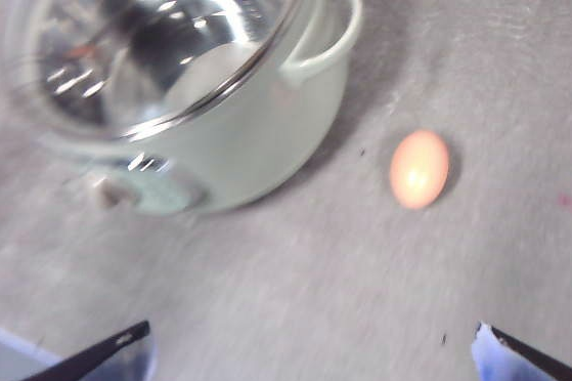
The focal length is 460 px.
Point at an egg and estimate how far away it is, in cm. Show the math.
Pixel: (421, 159)
Edges: (419, 130), (419, 207)
Size in the image = 207 - 130 = 77 px
Actual size ≈ 5.9 cm
Depth = focal length × actual size / size in the image = 460 × 5.9 / 77 = 35.2 cm
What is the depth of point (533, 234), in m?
0.339
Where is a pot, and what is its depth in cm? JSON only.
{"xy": [259, 94], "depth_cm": 28.7}
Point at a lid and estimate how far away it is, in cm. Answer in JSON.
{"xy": [114, 69], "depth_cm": 41.9}
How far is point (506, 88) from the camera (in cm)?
38.0
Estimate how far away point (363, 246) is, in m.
0.369
